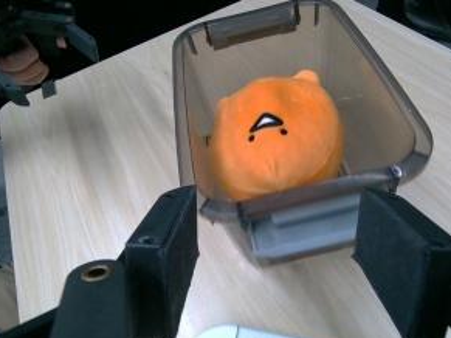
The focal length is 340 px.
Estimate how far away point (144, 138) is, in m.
0.45
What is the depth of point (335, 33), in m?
0.32
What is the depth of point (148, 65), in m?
0.55
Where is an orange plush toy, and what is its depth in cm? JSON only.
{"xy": [275, 144], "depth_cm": 26.0}
